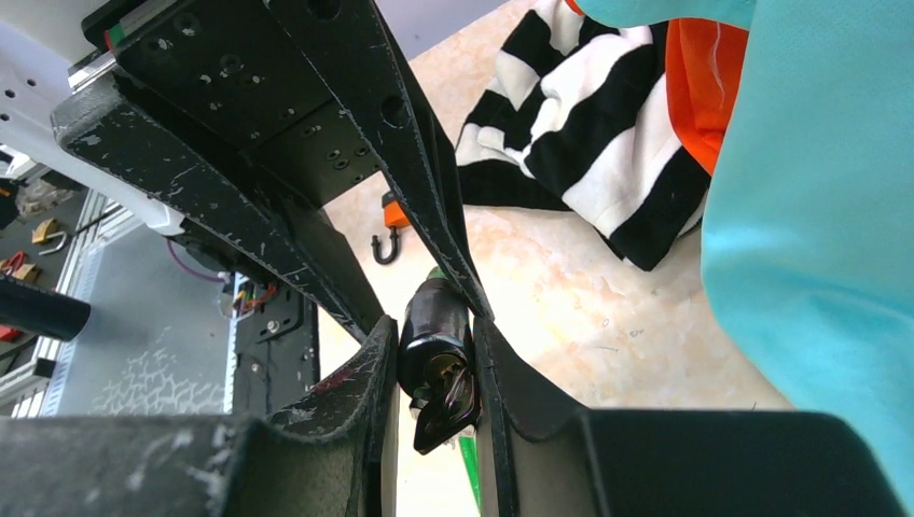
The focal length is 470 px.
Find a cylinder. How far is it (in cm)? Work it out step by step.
Pixel: (39, 311)
Opposite edges: (31, 332), (46, 289)
Size in the image = √((46 − 31)² + (332 − 289)²) = 46 px
True size ≈ 6.7 cm
Distance from the camera = focal length × true size ÷ size in the image = 470 × 6.7 ÷ 46 = 68.5 cm
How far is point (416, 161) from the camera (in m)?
0.138
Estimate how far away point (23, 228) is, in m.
1.115
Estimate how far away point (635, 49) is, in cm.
38.0
